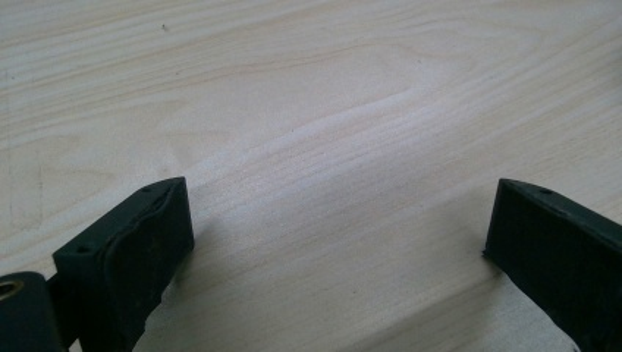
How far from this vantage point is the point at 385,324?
3.75 inches

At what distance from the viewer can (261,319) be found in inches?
3.77

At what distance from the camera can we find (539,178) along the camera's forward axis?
113 mm

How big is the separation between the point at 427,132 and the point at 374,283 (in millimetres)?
60

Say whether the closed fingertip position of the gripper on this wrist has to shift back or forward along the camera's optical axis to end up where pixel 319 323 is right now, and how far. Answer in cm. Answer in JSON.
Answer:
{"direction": "back", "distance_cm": 1.8}

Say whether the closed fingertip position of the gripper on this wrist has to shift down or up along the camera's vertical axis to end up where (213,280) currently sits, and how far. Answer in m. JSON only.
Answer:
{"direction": "down", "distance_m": 0.026}

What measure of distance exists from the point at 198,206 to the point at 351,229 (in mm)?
53

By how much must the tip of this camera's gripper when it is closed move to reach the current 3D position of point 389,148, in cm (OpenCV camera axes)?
(2.0, -1.8, 0.6)

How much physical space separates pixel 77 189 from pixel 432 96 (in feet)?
0.454

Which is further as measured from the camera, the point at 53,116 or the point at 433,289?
the point at 53,116

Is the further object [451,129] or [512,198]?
[451,129]

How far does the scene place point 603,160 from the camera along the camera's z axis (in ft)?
0.375

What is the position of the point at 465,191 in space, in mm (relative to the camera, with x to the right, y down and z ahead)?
(55, 5, 112)

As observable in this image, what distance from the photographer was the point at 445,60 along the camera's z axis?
136 mm

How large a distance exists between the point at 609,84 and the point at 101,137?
0.203m

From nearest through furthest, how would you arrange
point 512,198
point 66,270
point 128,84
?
point 66,270 → point 512,198 → point 128,84

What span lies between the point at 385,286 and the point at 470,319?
0.027 meters

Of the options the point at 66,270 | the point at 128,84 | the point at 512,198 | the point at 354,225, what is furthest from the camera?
the point at 128,84

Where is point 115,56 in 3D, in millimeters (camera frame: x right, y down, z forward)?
(-86, -53, 139)

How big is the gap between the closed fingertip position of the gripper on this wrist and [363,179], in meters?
0.011

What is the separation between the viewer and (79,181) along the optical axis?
0.114m

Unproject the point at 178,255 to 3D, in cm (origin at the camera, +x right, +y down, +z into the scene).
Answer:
(-3.4, 2.1, 8.2)

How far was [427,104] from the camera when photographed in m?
0.127

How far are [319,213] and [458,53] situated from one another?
9.5 cm

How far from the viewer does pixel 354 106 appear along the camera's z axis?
0.417ft

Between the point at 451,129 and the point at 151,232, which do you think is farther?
the point at 451,129

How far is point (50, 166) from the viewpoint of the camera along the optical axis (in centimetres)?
11.6
